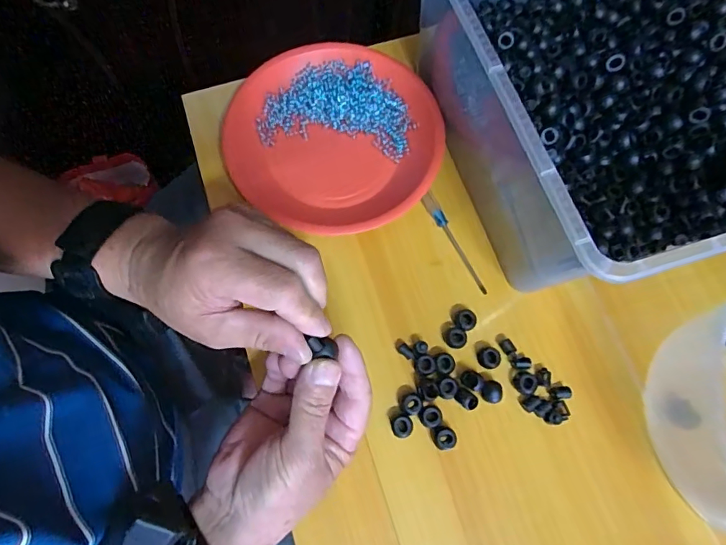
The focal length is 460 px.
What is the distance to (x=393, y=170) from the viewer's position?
432 millimetres

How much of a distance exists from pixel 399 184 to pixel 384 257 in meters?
0.071

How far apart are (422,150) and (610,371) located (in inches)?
9.76

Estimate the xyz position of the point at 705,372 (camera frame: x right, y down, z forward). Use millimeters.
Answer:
(257, 77, 381)

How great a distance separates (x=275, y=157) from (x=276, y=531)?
1.033 feet

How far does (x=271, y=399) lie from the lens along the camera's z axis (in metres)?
0.314

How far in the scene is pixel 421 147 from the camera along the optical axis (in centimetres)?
42.7

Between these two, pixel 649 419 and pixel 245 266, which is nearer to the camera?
pixel 245 266

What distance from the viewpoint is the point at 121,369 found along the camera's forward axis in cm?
34.3

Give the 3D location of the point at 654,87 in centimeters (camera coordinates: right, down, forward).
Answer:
(24.6, -15.8, 42.4)

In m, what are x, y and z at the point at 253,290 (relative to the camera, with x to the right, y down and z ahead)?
(-0.057, 0.009, 0.229)

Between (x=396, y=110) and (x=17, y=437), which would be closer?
(x=17, y=437)

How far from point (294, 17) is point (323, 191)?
1.061 ft

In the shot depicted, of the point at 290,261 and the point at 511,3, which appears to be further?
the point at 511,3

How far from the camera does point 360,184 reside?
428 millimetres

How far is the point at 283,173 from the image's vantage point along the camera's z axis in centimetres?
43.1

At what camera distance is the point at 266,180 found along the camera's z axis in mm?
427

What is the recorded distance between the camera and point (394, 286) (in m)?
0.399

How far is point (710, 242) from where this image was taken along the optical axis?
0.912 feet

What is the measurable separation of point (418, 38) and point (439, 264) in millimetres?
247

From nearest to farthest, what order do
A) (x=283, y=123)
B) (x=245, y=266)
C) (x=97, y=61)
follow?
1. (x=245, y=266)
2. (x=283, y=123)
3. (x=97, y=61)

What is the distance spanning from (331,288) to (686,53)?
1.185 ft

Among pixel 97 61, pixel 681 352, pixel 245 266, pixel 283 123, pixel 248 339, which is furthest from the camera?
pixel 97 61
